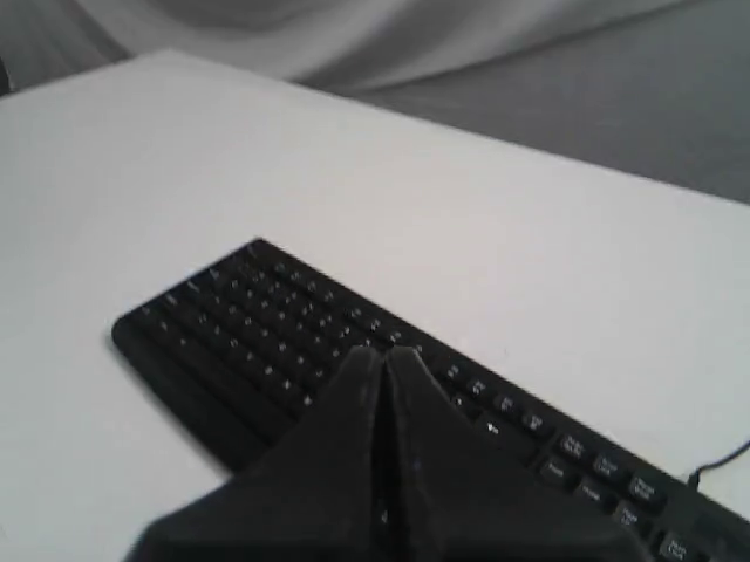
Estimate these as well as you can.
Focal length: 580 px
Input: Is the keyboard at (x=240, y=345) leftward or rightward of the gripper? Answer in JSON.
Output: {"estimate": "left"}
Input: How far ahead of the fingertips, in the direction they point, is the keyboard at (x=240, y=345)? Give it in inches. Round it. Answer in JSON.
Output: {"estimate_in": 9}
